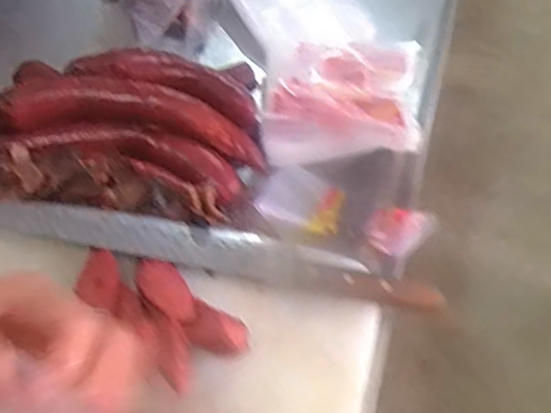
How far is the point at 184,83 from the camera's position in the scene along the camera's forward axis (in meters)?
0.686

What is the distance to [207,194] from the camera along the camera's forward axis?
0.630 metres

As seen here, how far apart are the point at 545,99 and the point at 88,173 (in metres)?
1.790

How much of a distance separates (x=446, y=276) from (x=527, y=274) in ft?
0.921

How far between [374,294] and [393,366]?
88.9 cm

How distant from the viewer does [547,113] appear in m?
2.047

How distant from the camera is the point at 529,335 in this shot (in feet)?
5.176

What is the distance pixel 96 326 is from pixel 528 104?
6.447ft

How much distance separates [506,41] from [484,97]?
0.933 ft

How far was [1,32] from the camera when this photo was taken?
0.871 m

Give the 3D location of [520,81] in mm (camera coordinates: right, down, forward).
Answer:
(750, -384, 2084)

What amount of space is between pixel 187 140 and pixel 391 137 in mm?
204

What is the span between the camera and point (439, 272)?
5.001 feet

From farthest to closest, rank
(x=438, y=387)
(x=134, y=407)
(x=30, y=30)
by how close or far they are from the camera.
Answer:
(x=438, y=387) → (x=30, y=30) → (x=134, y=407)

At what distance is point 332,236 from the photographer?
65.4 centimetres

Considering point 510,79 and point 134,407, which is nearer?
point 134,407

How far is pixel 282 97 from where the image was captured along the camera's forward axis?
700 mm

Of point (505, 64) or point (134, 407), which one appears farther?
point (505, 64)

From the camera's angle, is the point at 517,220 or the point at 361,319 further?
the point at 517,220

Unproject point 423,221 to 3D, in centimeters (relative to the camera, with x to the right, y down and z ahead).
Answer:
(14.1, 1.4, 64.6)

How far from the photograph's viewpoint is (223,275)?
0.581m

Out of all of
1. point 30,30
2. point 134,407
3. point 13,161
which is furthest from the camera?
point 30,30

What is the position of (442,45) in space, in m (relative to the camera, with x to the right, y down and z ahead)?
(0.209, -0.201, 0.851)
